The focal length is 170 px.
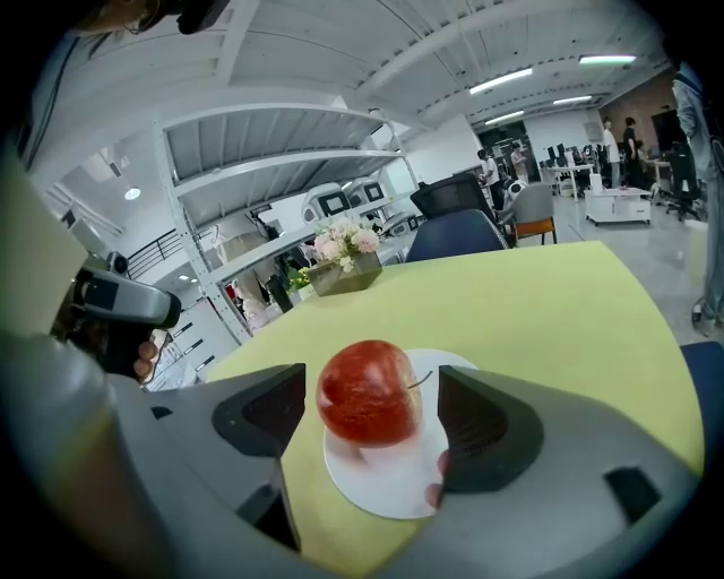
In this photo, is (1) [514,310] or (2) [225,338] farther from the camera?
(2) [225,338]

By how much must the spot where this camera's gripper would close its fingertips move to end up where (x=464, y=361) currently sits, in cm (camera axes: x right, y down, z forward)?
(10.2, 2.2, 3.8)

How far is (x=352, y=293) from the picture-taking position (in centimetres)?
46.7

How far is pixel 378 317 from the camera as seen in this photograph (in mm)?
305

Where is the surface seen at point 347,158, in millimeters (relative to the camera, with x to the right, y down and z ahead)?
(-149, -987, 1160)

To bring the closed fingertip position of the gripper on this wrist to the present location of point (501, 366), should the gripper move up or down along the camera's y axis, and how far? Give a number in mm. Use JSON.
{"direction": "down", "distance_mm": 25}

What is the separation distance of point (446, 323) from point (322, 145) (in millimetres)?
2067

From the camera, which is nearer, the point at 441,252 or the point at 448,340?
the point at 448,340

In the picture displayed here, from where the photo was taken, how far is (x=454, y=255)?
1.969 feet

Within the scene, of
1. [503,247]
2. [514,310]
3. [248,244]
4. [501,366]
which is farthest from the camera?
[248,244]

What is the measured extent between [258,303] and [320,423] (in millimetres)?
918

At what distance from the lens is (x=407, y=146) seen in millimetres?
4252

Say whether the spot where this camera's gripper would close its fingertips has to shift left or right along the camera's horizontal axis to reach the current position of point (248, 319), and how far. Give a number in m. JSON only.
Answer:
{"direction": "left", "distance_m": 0.632}

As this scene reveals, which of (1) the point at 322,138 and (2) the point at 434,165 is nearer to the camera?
(1) the point at 322,138

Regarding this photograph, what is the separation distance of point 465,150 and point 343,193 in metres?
4.67

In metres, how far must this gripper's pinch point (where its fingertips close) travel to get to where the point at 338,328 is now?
0.23

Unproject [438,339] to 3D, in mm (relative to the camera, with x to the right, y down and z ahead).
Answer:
(88, 69, 196)

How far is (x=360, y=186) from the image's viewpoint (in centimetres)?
126.7

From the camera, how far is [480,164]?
3.50 metres

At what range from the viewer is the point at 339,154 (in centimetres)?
100.9

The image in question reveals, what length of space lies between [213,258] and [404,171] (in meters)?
7.24

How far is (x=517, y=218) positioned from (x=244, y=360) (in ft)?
5.39

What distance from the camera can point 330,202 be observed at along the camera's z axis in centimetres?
108.7

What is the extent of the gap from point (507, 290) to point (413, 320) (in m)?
0.15

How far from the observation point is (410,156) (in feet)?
14.41

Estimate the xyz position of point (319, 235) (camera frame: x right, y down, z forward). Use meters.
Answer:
(-0.117, -0.120, 0.405)

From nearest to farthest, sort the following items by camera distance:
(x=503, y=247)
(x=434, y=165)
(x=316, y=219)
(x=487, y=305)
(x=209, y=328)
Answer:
(x=487, y=305), (x=503, y=247), (x=316, y=219), (x=209, y=328), (x=434, y=165)
